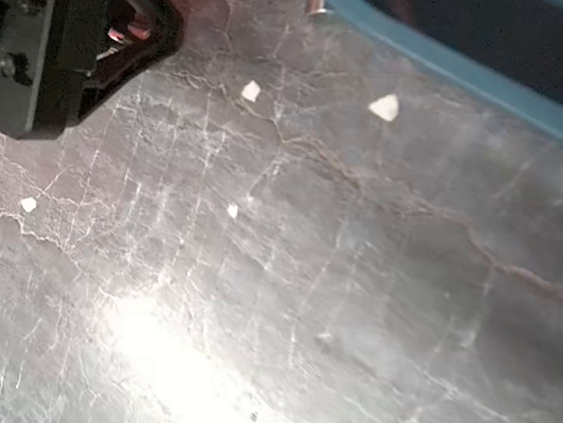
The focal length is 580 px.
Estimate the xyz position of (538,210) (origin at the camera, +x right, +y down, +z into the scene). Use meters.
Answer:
(0.071, -0.002, 0.200)

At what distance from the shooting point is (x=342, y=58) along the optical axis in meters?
0.22

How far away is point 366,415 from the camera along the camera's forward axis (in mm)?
207

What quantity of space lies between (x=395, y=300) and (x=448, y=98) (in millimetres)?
64

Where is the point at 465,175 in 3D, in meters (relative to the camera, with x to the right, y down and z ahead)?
(0.054, -0.012, 0.206)

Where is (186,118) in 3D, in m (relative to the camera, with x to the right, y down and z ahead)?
(-0.039, -0.036, 0.235)

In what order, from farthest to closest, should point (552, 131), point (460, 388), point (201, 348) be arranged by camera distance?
point (201, 348) → point (460, 388) → point (552, 131)

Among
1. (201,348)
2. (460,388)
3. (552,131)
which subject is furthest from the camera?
(201,348)

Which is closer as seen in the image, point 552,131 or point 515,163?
point 552,131

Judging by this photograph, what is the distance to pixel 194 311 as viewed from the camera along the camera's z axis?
0.743 ft

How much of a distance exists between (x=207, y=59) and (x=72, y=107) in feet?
0.30

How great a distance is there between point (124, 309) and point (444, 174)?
5.00 inches

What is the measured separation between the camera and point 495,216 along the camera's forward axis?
202 millimetres

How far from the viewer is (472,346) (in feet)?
0.66

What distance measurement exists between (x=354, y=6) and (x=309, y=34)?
0.08 m

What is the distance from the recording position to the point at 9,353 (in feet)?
0.82

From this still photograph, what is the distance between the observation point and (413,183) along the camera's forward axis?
0.21m

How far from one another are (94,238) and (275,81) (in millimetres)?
98

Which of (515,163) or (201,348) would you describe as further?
(201,348)

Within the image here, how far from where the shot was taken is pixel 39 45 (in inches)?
5.44

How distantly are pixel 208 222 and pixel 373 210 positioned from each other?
2.35 inches

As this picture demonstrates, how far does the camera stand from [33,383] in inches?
9.59

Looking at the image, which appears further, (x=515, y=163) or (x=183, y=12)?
(x=183, y=12)
